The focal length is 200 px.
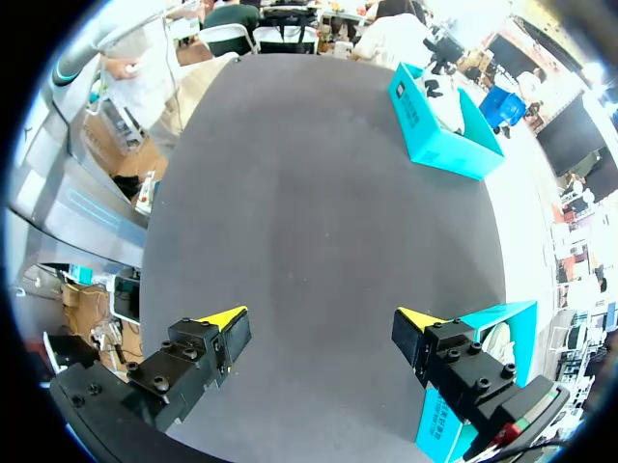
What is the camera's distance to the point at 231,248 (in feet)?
1.192

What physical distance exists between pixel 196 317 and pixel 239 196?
0.263 metres

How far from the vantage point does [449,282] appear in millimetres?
403

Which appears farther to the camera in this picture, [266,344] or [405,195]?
[405,195]

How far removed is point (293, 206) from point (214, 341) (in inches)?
13.73

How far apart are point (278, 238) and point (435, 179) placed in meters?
0.432

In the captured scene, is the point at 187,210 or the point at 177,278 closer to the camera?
the point at 177,278

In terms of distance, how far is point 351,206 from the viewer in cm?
42.0

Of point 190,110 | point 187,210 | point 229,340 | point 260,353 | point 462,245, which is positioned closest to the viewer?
point 229,340

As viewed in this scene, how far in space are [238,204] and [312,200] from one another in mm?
152

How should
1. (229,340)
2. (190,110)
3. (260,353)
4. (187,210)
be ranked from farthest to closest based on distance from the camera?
(190,110) > (187,210) > (260,353) > (229,340)

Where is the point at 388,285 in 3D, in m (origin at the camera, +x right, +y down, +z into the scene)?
(0.132, 0.095, 0.383)

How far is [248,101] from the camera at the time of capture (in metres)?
0.479

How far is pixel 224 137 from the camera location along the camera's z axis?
43.2 centimetres

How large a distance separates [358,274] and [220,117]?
21.71 inches

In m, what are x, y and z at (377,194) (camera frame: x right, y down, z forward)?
(0.122, -0.096, 0.437)

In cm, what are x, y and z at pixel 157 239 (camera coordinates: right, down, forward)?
(-36.4, 0.6, 34.2)

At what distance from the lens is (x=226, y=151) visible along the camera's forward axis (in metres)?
0.421

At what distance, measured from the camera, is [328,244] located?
391mm

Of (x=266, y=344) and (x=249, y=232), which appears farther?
(x=249, y=232)

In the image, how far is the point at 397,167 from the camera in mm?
469

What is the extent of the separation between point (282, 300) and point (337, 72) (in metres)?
0.775

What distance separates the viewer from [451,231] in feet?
1.449
